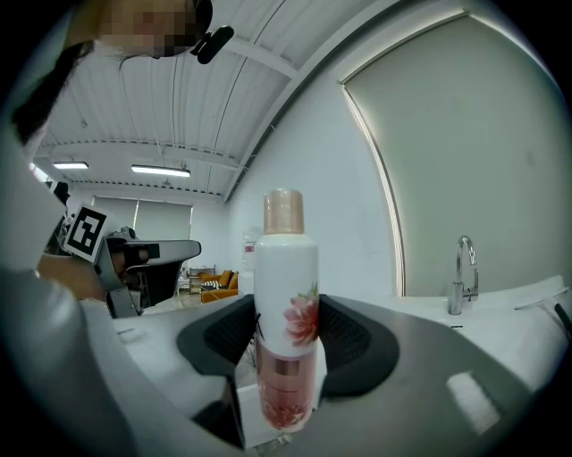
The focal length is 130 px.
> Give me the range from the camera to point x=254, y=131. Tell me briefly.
Looking through the camera, point x=254, y=131 is about 184.4 cm away.
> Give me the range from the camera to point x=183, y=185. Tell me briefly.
Looking through the camera, point x=183, y=185 is about 317.7 cm away.
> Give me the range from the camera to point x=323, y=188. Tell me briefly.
Looking through the camera, point x=323, y=188 is about 86.7 cm away.
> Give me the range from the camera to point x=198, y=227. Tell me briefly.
Looking through the camera, point x=198, y=227 is about 362.9 cm away.
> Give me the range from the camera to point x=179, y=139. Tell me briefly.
Looking through the camera, point x=179, y=139 is about 169.3 cm away.
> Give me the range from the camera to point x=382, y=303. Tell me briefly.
Looking through the camera, point x=382, y=303 is about 48.5 cm away.
